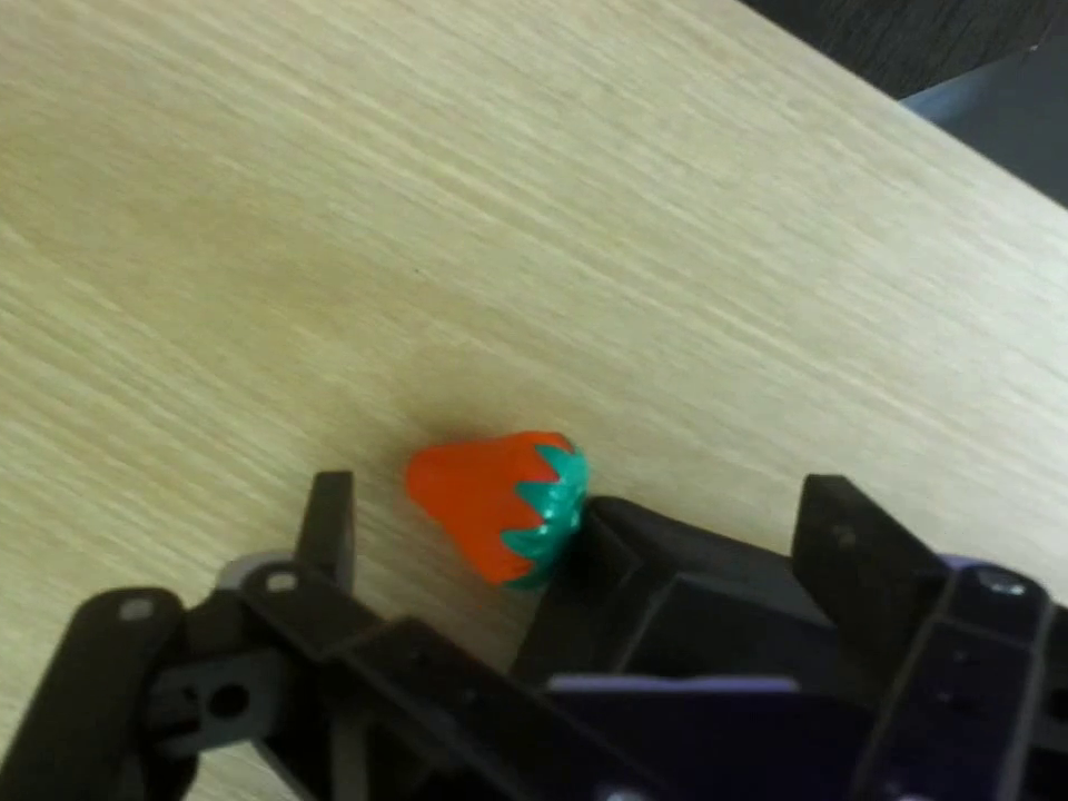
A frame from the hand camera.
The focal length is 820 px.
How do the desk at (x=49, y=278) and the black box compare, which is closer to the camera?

The black box

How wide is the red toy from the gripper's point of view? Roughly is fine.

About 4 centimeters

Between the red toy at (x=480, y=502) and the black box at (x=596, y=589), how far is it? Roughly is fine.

About 4 centimeters

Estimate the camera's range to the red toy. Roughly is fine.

About 21 centimeters

